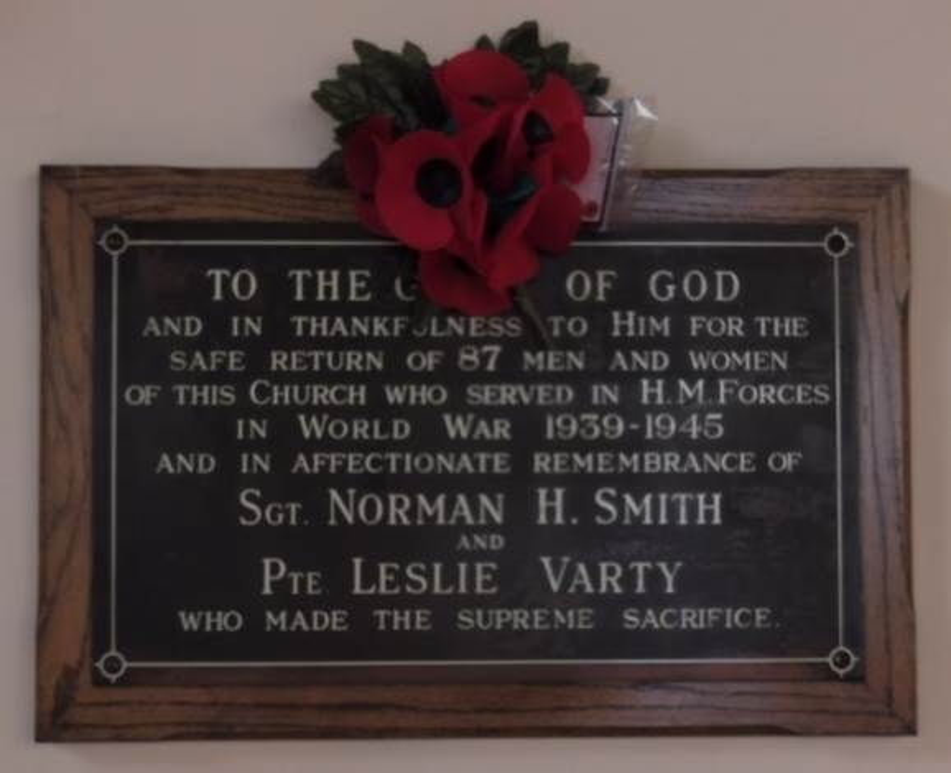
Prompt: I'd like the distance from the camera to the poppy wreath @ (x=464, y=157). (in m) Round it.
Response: 1.65 meters.

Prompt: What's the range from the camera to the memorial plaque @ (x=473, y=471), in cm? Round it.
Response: 171 centimeters.

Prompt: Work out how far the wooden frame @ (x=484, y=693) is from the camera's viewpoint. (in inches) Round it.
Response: 67 inches.

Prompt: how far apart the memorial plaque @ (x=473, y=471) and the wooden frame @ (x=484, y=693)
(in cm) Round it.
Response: 16 centimeters.

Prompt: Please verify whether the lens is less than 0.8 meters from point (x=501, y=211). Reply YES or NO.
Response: NO.

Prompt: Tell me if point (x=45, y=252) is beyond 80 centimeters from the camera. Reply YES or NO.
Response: YES.

